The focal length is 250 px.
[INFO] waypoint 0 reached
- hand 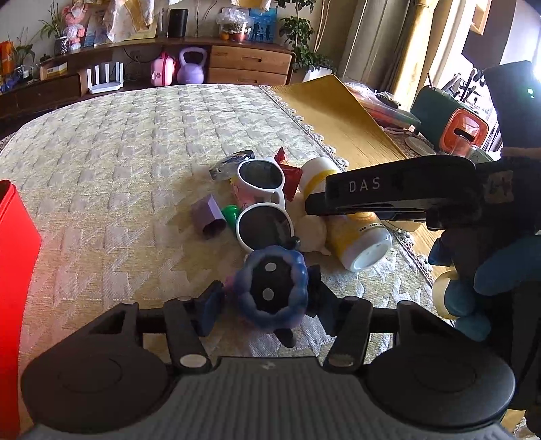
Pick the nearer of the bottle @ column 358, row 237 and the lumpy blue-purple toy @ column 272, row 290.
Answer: the lumpy blue-purple toy
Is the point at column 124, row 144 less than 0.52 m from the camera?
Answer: yes
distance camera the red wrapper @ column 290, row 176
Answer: 0.234 m
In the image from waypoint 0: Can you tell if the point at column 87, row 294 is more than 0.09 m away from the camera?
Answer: yes
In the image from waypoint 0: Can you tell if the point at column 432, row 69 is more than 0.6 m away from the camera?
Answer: yes
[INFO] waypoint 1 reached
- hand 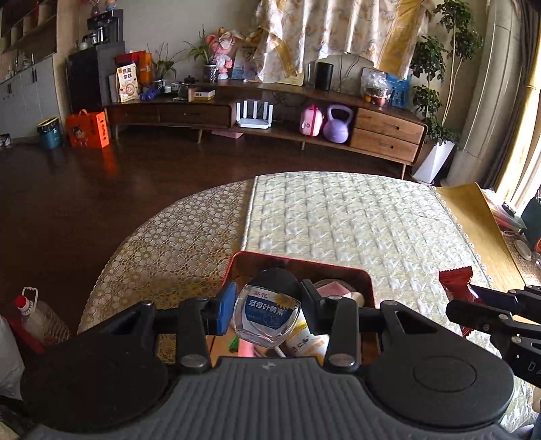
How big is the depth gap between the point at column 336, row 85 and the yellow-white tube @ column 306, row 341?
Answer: 1.416 m
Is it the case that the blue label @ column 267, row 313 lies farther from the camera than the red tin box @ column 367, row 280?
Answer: no
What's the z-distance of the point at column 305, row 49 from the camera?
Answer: 1.419 m
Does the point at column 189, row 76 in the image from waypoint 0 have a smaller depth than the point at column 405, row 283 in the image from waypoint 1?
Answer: no
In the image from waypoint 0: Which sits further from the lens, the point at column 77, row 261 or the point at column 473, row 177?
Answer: the point at column 77, row 261
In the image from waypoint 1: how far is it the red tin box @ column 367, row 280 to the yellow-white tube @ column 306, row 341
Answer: 0.118 m
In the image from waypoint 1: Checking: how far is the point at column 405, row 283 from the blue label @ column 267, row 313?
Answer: 0.341 m
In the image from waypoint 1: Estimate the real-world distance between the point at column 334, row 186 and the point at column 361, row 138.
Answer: 1.193 m
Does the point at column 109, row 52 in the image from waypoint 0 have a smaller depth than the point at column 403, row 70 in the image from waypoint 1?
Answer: yes
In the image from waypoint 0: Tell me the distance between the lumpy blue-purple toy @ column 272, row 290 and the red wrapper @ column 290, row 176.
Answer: 0.137 m
